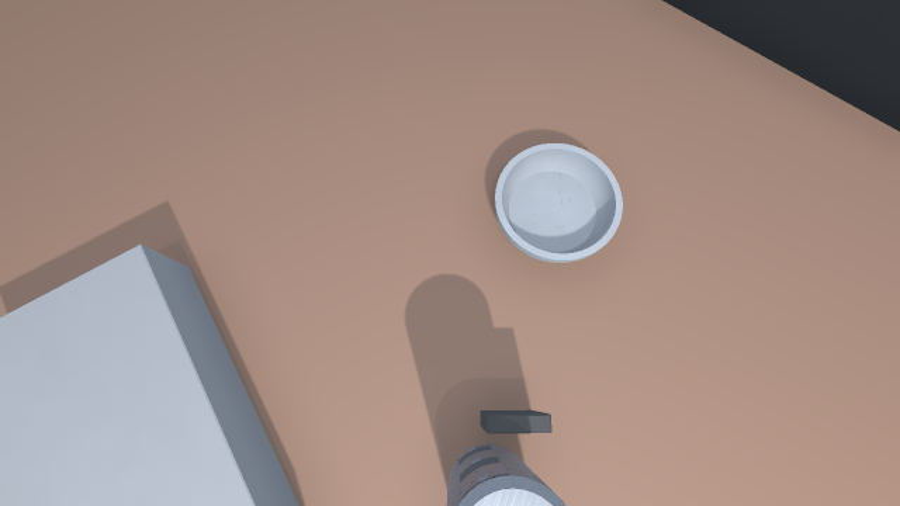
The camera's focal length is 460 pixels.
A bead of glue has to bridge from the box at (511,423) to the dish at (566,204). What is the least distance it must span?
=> 4.0 in.
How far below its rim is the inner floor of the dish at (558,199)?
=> 0.8 in.
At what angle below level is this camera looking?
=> 73 deg.
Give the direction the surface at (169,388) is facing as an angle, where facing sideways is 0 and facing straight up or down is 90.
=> 90 deg.
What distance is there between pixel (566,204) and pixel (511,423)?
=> 6.9 in.
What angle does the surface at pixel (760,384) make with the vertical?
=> 90 deg.
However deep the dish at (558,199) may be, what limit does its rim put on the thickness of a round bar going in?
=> 3.2 in.
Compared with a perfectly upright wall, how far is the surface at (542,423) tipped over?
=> 90 deg.
